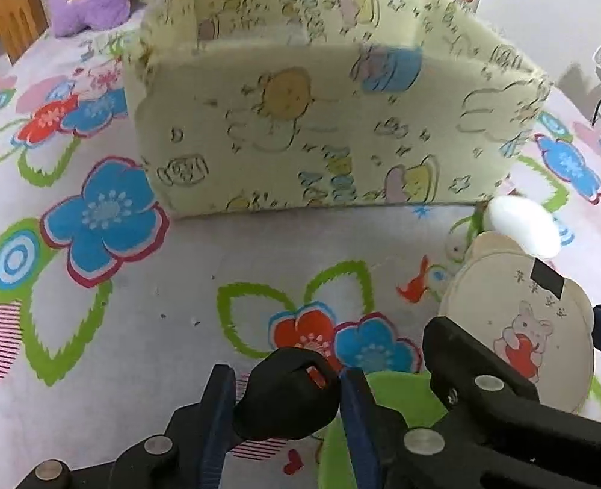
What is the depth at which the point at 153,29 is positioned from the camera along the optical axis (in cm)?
14.1

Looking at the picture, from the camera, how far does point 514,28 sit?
53.7cm

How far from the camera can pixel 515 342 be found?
112 mm

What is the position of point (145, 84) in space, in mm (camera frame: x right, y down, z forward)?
(-55, -60, 118)

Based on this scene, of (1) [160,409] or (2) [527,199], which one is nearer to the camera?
(1) [160,409]

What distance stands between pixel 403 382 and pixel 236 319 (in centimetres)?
8.0

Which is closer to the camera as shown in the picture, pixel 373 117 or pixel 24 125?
pixel 373 117

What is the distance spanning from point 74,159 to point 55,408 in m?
0.170

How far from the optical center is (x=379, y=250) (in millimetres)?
193

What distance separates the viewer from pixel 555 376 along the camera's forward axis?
0.105 metres

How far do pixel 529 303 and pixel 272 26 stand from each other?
0.794 ft

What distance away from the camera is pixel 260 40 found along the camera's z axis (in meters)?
0.119

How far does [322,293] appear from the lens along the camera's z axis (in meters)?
0.176

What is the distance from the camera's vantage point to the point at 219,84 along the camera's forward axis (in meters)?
0.125

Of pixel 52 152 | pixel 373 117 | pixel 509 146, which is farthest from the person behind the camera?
pixel 52 152

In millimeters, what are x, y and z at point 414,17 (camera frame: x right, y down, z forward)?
(91, -181, 243)

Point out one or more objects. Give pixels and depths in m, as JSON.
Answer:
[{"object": "round box", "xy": [514, 323], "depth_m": 0.116}]

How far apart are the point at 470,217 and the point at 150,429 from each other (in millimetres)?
211
